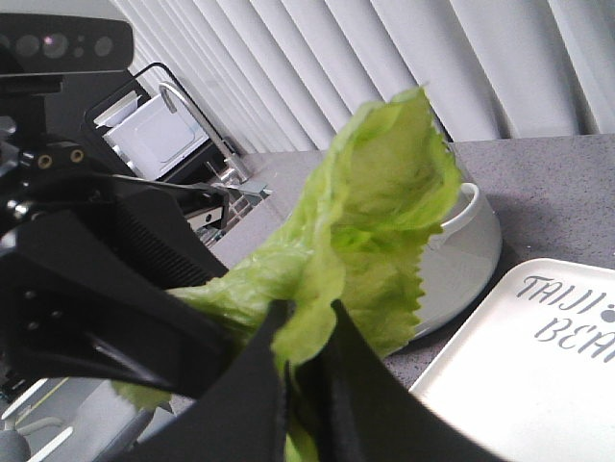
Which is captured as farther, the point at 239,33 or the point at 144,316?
the point at 239,33

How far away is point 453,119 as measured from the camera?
32.02 inches

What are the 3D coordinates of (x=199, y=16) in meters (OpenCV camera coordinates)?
(-0.277, -0.515, 1.233)

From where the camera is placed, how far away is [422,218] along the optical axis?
0.121 m

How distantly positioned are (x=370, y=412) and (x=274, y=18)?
103.5 centimetres

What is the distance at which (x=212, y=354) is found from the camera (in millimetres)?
129

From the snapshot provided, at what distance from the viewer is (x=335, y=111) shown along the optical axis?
3.635 feet

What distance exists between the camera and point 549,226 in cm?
53.7

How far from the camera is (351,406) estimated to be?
0.236 ft

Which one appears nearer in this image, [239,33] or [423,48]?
[423,48]

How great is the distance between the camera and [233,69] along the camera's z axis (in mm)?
1317

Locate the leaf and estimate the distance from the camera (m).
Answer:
(305, 318), 0.098 m

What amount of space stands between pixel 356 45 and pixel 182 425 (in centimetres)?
87.7

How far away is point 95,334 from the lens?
0.151 m

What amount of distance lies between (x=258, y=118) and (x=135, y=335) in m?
1.361

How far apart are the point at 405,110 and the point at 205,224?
0.169m

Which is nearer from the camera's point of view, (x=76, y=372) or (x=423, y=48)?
(x=76, y=372)

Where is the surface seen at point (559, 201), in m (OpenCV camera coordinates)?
(0.295, -0.018, 0.561)
